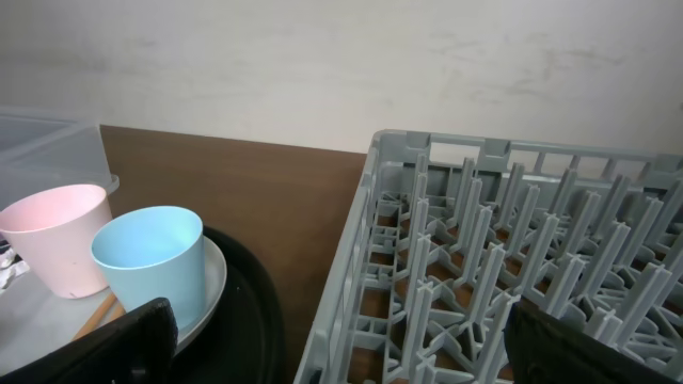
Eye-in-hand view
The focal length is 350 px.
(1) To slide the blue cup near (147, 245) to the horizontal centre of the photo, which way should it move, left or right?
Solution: Right
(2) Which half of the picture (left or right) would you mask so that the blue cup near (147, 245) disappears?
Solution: Left
